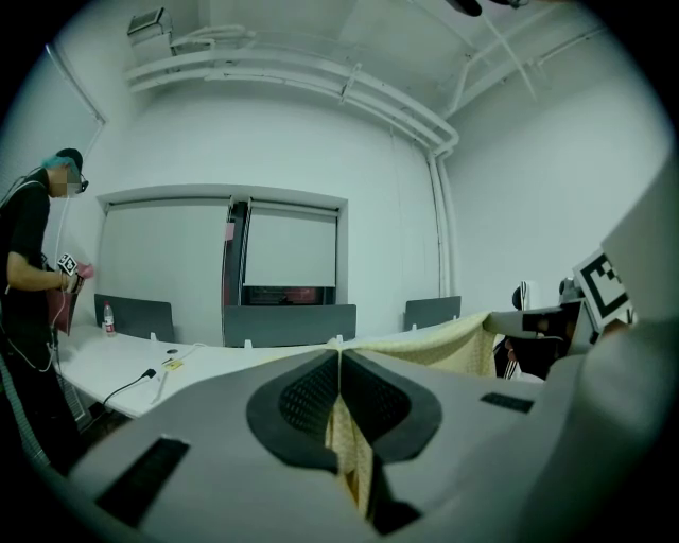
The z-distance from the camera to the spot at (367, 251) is 3.8 ft.
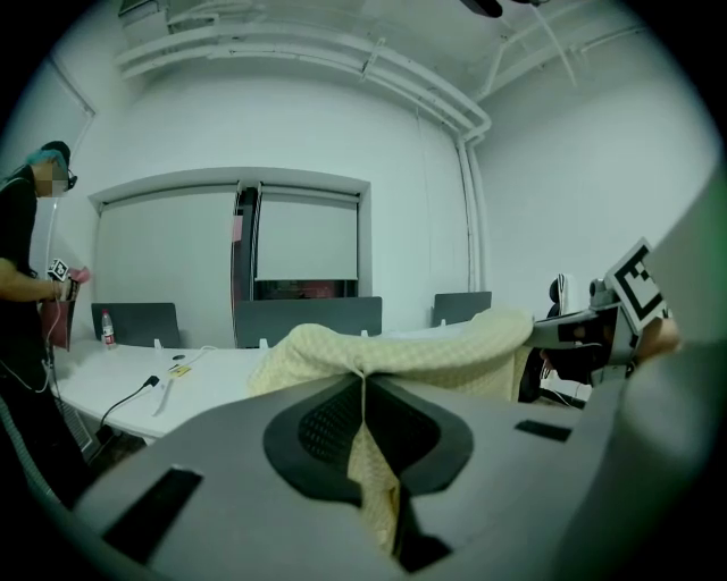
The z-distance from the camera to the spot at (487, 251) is 4.8 ft.
